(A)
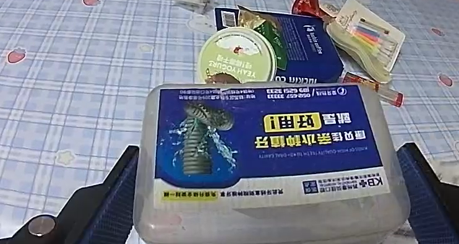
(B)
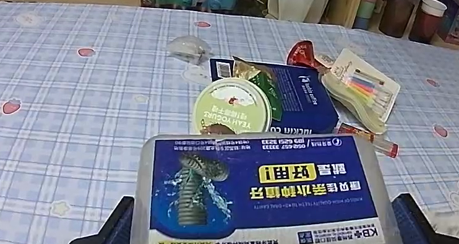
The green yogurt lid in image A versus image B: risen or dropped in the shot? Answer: risen
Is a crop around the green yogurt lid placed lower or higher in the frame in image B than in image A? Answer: lower
